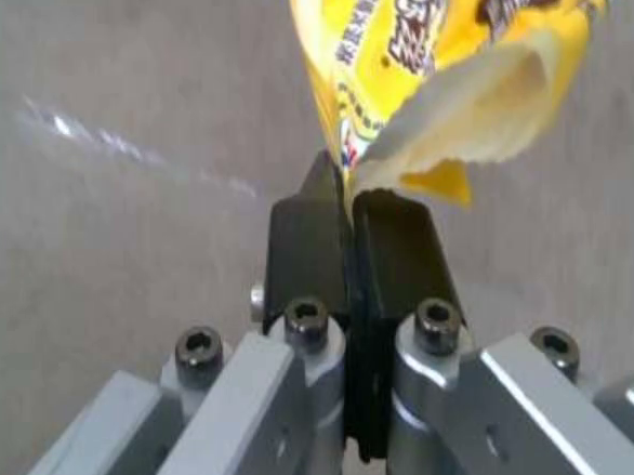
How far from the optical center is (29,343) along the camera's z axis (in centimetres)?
32.4

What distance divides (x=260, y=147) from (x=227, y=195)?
0.150 feet

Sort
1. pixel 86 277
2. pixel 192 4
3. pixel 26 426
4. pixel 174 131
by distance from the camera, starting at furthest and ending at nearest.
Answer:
1. pixel 192 4
2. pixel 174 131
3. pixel 86 277
4. pixel 26 426

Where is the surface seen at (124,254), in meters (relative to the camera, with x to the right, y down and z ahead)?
(-0.133, 0.009, 0.361)

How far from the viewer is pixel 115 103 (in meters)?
0.43

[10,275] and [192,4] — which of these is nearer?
[10,275]

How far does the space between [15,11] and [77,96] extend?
0.433 feet

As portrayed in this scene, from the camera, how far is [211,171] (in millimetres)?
403

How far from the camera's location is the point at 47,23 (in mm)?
485

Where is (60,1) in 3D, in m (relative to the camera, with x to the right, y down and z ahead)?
(-0.256, -0.176, 0.502)

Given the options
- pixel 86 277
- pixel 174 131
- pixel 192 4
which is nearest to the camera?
pixel 86 277

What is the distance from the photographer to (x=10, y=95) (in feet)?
1.42

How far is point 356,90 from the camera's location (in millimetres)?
123

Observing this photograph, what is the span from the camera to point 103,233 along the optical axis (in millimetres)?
368

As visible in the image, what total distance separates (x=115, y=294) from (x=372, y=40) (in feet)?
0.90

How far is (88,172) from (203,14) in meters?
0.18

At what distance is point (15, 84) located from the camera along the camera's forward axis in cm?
43.9

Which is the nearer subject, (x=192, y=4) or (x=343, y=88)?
(x=343, y=88)

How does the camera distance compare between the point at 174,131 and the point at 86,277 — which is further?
the point at 174,131

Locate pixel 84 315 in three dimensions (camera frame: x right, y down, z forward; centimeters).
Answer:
(-15.0, 3.8, 33.6)

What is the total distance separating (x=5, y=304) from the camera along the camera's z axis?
33.5 cm

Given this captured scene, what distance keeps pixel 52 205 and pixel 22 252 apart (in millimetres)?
35

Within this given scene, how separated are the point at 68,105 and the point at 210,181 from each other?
0.14 m
